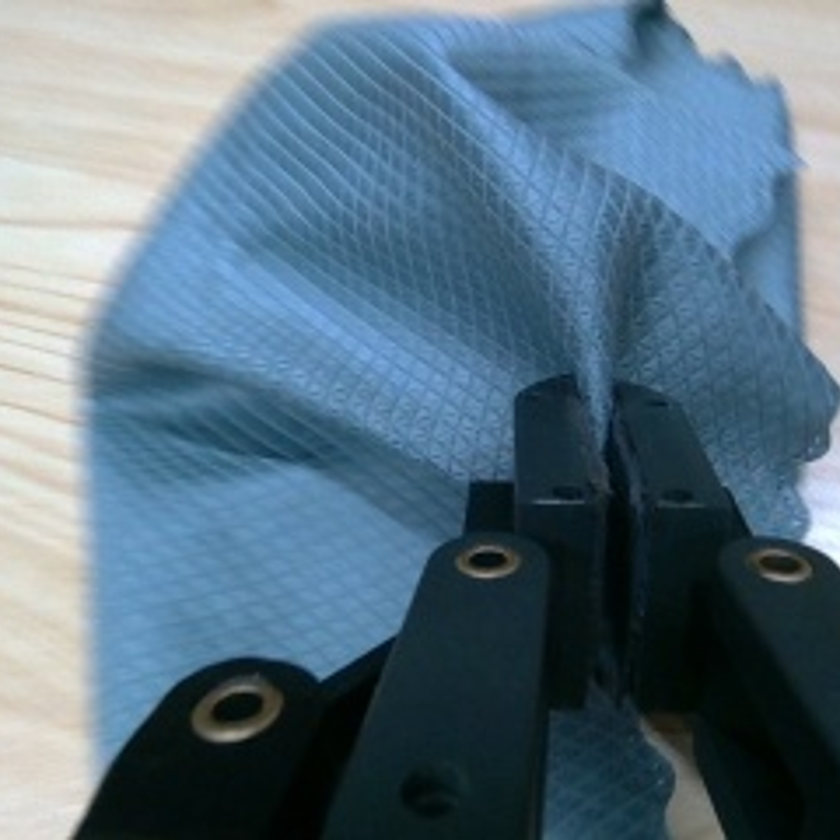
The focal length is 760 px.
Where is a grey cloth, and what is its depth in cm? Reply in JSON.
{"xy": [278, 435], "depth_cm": 11.5}
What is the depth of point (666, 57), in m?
0.164
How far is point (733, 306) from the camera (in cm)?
11.1
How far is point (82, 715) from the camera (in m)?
0.112
